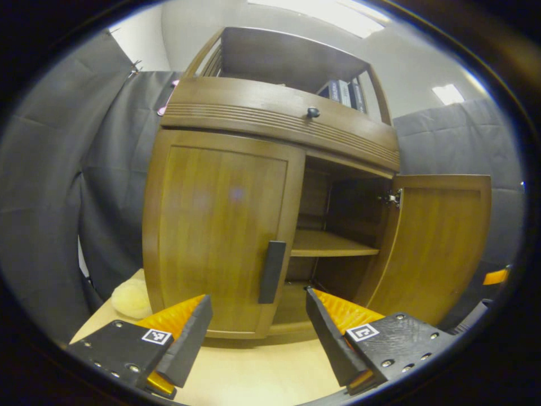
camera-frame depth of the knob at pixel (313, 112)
334 millimetres.
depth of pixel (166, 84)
763 millimetres.
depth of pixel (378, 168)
409 millimetres.
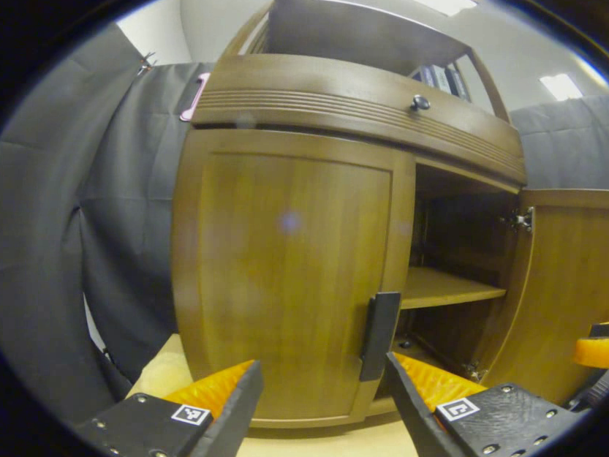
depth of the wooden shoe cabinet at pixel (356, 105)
278 millimetres.
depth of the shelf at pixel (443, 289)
372 millimetres.
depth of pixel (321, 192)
274 millimetres.
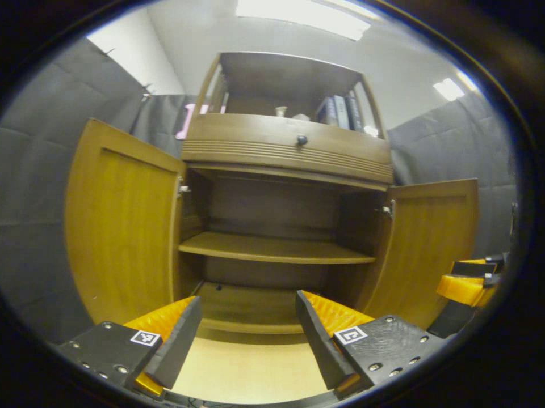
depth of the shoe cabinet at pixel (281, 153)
437 millimetres.
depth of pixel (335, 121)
616 millimetres.
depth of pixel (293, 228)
842 millimetres.
